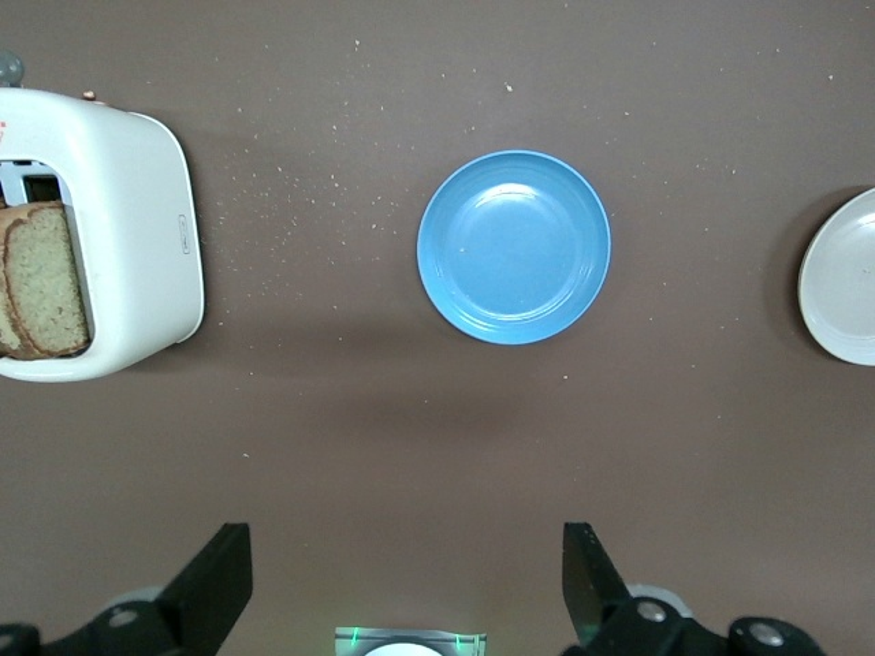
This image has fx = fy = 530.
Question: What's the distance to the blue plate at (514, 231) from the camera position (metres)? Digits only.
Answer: 0.552

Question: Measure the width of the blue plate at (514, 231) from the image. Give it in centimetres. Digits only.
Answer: 19.8

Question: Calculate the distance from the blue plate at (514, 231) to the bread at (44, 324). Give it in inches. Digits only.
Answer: 16.2

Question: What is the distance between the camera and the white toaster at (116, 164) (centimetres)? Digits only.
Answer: 41.0

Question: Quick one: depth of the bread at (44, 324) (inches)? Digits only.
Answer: 14.5

